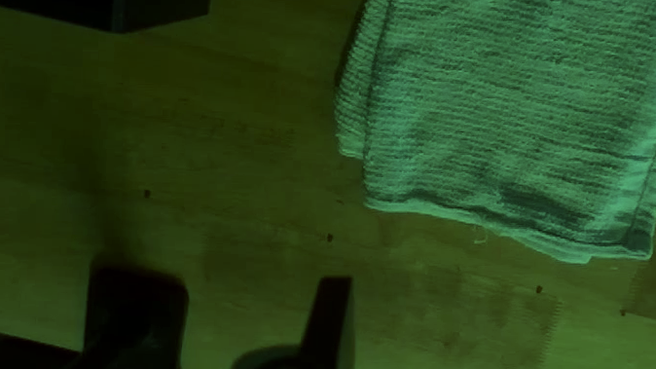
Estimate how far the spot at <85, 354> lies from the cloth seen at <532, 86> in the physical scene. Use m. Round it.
0.36 m

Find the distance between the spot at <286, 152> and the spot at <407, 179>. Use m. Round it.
0.09 m

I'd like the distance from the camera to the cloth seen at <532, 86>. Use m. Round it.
0.46 m

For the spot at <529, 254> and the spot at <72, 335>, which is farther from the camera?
the spot at <72, 335>

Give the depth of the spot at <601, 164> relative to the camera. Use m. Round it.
0.46 m

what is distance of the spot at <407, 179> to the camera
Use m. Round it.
0.49 m

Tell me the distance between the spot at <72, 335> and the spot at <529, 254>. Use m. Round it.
0.37 m

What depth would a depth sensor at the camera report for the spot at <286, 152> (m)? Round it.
0.52 m

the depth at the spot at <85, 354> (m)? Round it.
0.52 m

